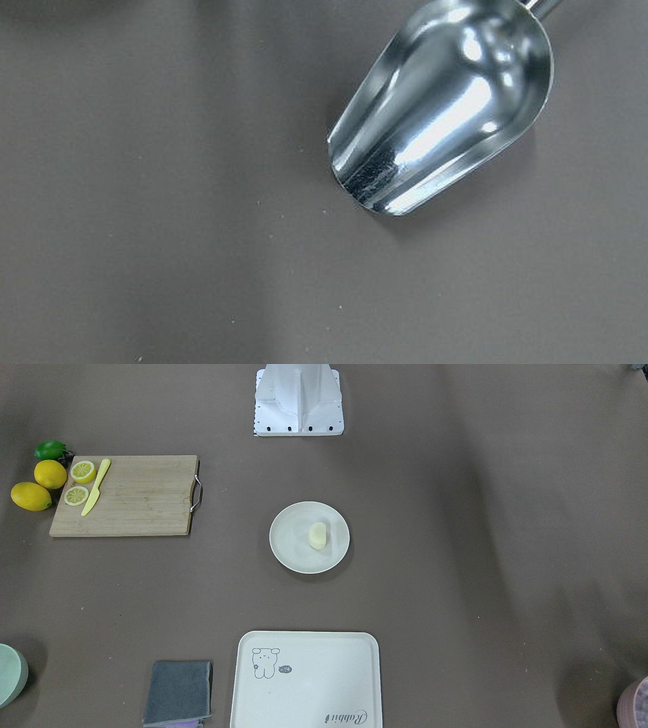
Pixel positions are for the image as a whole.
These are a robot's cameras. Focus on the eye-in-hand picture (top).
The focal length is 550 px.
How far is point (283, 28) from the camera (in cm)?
36.6
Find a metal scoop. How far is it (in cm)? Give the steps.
Position in the image: (445, 97)
Opposite edges: (412, 16), (532, 123)
Size in the image = sqrt((532 - 412)^2 + (123 - 16)^2) = 161 px
Real size: about 9.6 cm
Distance from the camera = focal length * real size / size in the image = 550 * 9.6 / 161 = 32.8 cm
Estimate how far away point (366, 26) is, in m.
0.366
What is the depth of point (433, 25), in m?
0.333
